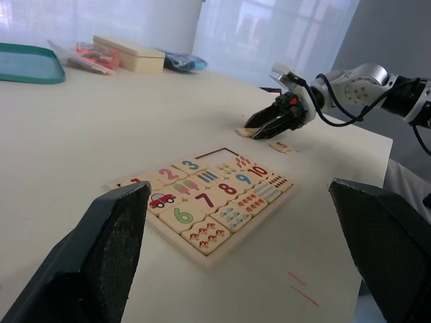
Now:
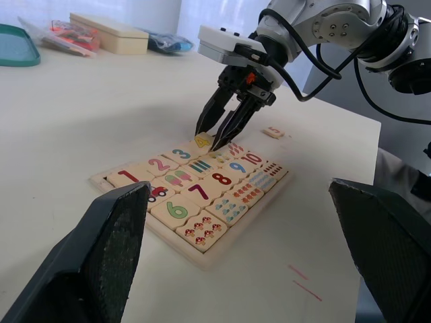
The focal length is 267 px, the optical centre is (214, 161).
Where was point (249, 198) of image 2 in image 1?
[253, 207]
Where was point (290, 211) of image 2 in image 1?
[293, 221]
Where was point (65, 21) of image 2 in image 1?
[89, 42]
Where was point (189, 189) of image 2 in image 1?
[196, 197]
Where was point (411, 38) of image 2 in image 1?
moved
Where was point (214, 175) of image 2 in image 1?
[220, 185]
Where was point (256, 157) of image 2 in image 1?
[263, 169]
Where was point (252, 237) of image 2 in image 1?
[254, 243]
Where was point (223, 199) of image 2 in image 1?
[227, 207]
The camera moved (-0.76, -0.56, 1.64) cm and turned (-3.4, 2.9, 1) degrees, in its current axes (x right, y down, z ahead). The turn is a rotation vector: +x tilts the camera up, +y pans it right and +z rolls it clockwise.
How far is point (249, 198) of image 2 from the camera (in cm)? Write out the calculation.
Match in image 1: (253, 207)
Lens distortion: small
With the camera's turn undone = (253, 207) rotated by (3.4, -2.9, -1) degrees = (240, 190)
Shift in x = 240 - 249 = -9 px, too small to triangulate
Estimated depth ≈ 25.7 cm
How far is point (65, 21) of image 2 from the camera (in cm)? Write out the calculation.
Match in image 1: (89, 42)
Lens distortion: small
With the camera's turn undone = (89, 42) rotated by (3.4, -2.9, -1) degrees = (66, 21)
Shift in x = 66 - 65 = 1 px, too small to triangulate
Estimated depth ≈ 73.6 cm
